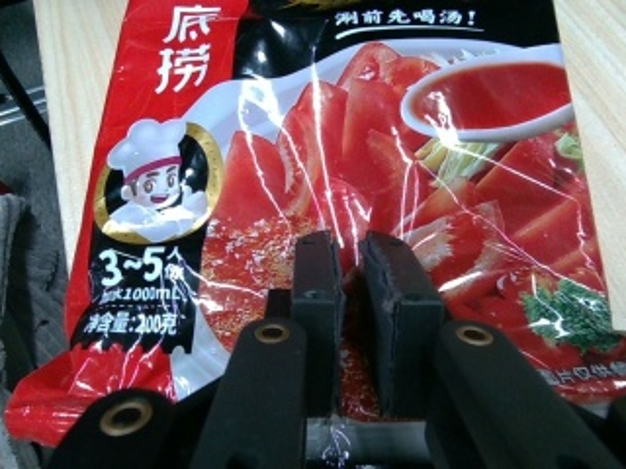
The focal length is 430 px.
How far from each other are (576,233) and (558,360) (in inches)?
1.03

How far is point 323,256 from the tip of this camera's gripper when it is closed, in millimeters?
31

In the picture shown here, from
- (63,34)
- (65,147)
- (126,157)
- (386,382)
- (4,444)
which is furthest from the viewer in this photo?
(63,34)

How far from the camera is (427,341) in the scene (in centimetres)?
6.8

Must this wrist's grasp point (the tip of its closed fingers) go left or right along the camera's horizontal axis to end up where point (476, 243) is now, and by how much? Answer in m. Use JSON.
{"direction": "right", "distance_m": 0.026}

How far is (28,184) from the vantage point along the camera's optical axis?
958mm

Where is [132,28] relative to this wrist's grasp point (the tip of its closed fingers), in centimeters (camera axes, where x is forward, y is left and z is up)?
(2.0, 6.4, 7.2)

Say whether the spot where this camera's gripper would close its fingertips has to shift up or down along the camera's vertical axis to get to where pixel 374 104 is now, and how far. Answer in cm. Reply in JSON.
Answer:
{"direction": "up", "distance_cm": 3.6}

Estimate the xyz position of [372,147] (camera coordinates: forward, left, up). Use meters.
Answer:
(0.095, -0.013, 0.019)

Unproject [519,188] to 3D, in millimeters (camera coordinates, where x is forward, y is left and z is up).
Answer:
(89, -43, 10)

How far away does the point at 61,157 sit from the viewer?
0.522 feet

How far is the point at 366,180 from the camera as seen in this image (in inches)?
3.70

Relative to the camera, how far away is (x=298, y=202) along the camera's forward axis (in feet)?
0.32

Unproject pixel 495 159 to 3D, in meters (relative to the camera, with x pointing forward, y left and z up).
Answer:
(0.091, -0.039, 0.016)

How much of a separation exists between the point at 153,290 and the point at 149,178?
0.090 ft

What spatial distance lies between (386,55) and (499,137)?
33 mm

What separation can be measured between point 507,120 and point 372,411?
69mm

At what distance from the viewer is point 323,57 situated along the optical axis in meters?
0.11

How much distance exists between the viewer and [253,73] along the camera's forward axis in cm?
11.0

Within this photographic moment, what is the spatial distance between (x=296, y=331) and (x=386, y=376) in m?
0.02

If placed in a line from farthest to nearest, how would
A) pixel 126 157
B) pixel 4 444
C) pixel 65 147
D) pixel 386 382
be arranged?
pixel 65 147 > pixel 4 444 > pixel 126 157 > pixel 386 382

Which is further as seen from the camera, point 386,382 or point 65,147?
point 65,147

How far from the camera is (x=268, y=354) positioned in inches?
2.40

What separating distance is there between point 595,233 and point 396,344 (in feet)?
0.17

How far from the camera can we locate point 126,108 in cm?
11.4

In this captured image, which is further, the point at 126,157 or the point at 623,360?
the point at 126,157

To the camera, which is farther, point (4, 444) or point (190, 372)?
point (4, 444)
